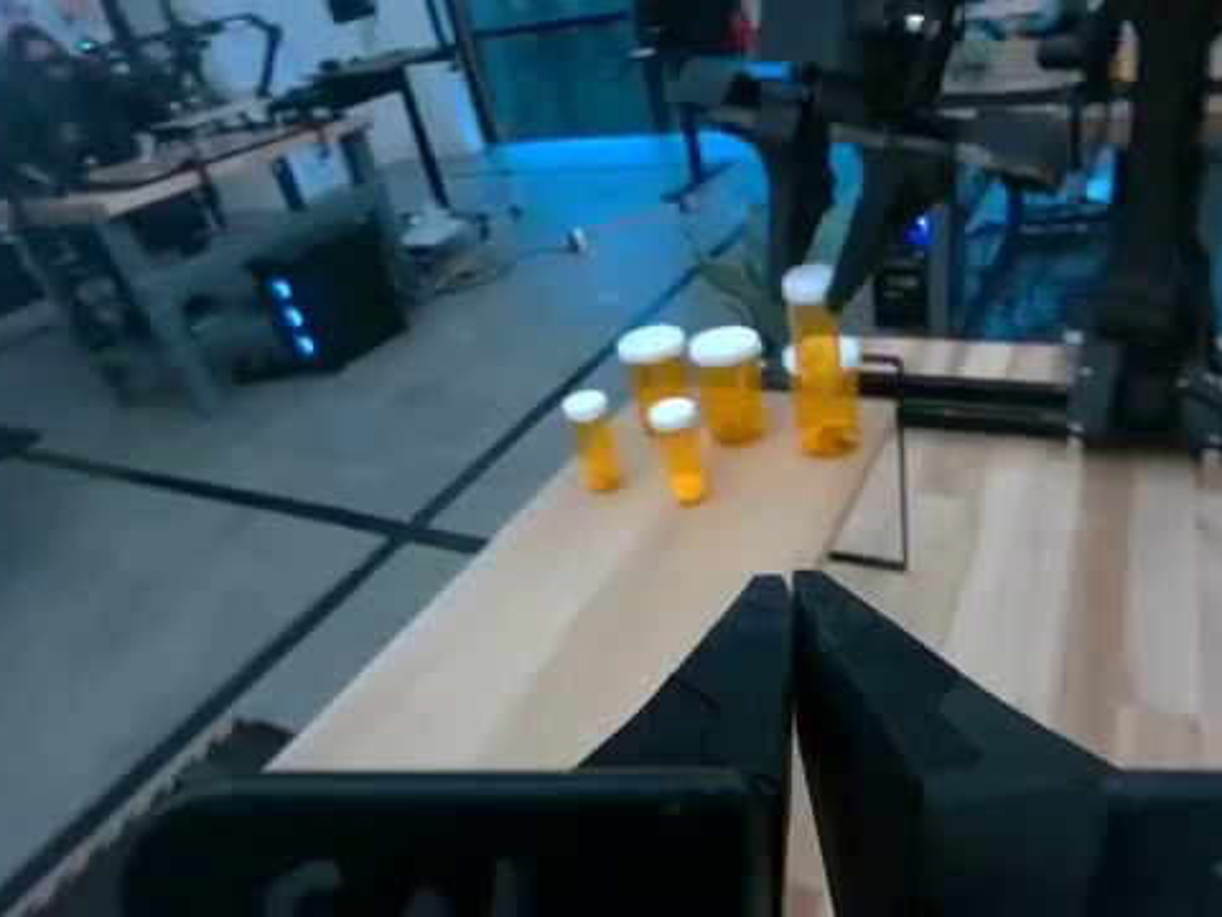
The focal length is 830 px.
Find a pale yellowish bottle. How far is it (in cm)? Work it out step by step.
Location: (726, 347)
Opposite edges: (725, 327), (729, 444)
Span in pixels = sqrt((729 - 725)^2 + (444 - 327)^2) = 117 px
True span: about 7.7 cm
Distance from the camera = focal length * true span / span in pixels = 830 * 7.7 / 117 = 54.6 cm
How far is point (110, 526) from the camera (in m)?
2.600
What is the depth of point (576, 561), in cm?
47.4
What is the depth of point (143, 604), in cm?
221.3
